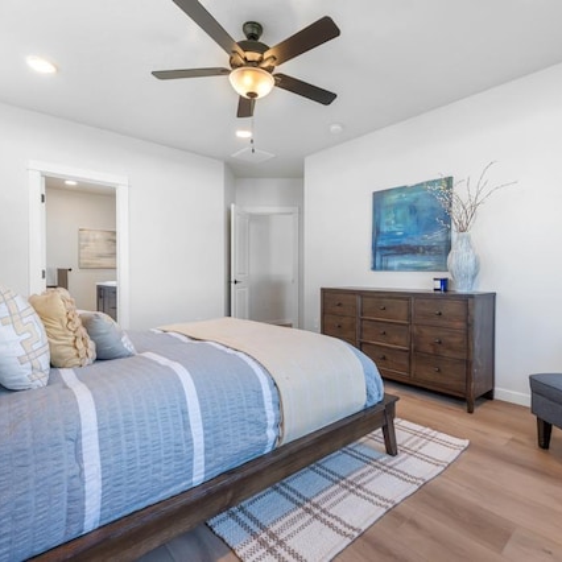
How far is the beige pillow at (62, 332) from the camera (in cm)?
140.3
